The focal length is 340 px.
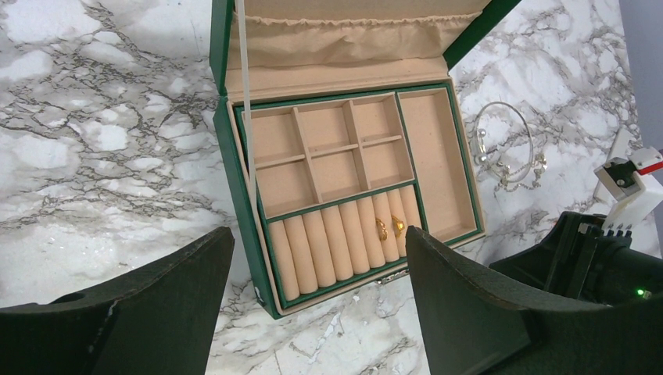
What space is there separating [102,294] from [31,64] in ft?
0.885

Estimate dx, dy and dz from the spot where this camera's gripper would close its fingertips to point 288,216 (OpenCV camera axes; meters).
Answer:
(-0.028, 0.001, 0.114)

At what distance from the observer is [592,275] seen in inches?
12.02

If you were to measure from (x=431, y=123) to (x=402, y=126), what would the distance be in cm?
5.4

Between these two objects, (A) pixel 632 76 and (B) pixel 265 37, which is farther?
(A) pixel 632 76

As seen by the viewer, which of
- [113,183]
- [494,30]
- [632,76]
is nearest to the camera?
[113,183]

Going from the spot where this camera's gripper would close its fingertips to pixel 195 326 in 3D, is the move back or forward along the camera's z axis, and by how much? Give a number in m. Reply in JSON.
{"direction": "back", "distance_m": 0.043}

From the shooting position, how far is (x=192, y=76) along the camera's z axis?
0.294m

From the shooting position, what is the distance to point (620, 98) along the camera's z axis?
0.588 m

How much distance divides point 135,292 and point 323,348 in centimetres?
28.3

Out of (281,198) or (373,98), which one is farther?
(373,98)

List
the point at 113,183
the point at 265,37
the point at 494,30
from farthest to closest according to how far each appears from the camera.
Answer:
the point at 494,30, the point at 113,183, the point at 265,37

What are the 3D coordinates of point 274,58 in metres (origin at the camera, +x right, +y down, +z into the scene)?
(-0.044, -0.097, 0.247)

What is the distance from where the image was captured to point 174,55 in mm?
290

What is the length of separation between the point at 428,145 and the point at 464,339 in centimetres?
28.3

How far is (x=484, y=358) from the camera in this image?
74 millimetres

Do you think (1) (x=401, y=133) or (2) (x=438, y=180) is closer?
(1) (x=401, y=133)

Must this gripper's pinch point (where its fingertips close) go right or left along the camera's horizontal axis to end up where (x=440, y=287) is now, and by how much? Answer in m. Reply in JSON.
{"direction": "right", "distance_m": 0.039}

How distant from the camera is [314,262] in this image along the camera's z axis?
0.274 metres

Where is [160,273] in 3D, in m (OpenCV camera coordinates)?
(-0.047, 0.022, 0.091)

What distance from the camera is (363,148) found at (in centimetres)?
31.4

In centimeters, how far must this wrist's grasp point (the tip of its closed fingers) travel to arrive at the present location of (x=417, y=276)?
4.6

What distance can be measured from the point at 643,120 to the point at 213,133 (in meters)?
0.754

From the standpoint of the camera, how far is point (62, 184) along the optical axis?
0.822ft

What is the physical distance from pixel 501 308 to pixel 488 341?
0.011 metres

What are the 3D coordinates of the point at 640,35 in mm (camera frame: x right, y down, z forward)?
(557, -284, 611)

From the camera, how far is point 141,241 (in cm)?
26.9
